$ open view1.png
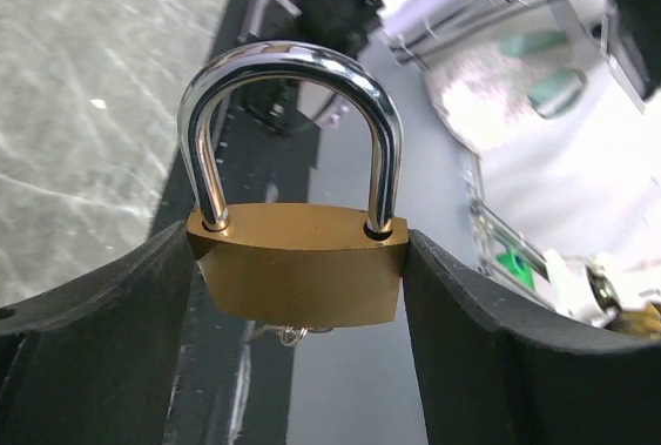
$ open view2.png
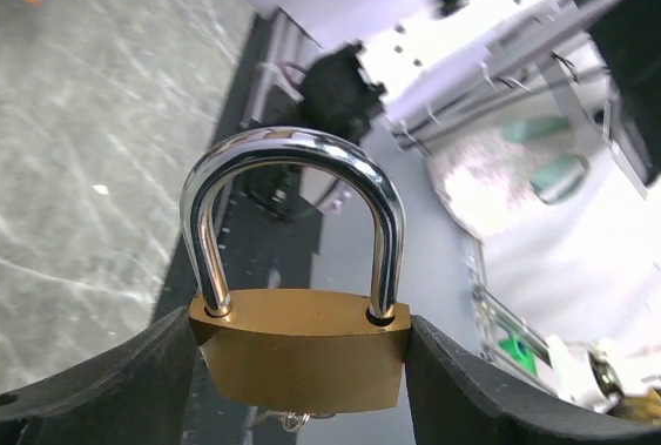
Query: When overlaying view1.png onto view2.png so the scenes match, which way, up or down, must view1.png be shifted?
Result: down
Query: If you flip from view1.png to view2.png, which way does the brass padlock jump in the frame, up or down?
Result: down
